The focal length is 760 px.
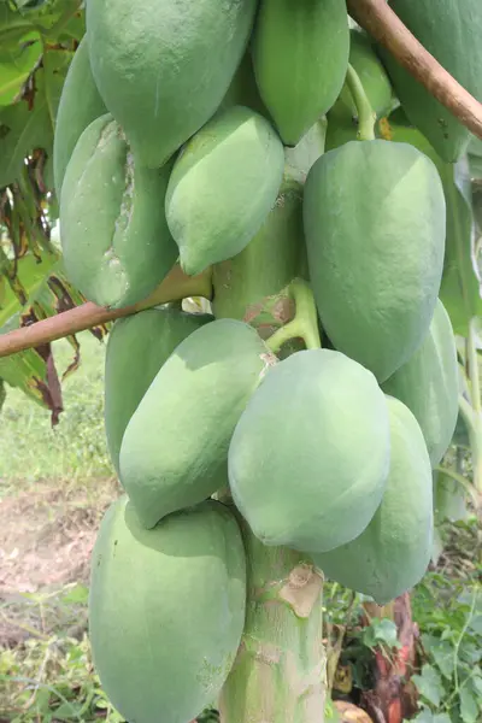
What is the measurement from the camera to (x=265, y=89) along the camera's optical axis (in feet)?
1.66

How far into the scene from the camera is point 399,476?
19.7 inches

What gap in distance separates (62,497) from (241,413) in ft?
10.0

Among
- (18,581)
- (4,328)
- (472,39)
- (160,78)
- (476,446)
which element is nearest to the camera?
(160,78)

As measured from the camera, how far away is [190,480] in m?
0.50

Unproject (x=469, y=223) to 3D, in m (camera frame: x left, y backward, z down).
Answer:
(-0.33, -1.09, -0.20)

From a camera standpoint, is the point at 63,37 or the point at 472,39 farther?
the point at 63,37

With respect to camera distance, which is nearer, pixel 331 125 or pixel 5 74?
pixel 331 125

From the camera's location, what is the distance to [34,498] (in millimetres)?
3369

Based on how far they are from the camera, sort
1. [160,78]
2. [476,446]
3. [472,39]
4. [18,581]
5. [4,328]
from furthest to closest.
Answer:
1. [18,581]
2. [476,446]
3. [4,328]
4. [472,39]
5. [160,78]

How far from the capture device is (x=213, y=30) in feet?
1.51

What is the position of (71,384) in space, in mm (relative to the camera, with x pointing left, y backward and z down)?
(1092, -4922, 152)

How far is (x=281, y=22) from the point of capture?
19.2 inches

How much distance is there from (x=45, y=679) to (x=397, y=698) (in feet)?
2.83

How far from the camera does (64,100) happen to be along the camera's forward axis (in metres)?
0.60

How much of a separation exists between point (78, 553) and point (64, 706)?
1.07 m

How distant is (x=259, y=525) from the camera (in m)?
0.44

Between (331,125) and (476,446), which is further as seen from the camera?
(476,446)

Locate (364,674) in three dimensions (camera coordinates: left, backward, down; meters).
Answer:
(-0.29, -1.82, 0.75)

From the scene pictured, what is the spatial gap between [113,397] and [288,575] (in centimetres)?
20

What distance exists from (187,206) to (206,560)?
9.6 inches

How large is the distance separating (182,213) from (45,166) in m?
1.22

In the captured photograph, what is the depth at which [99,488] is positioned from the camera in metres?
3.42
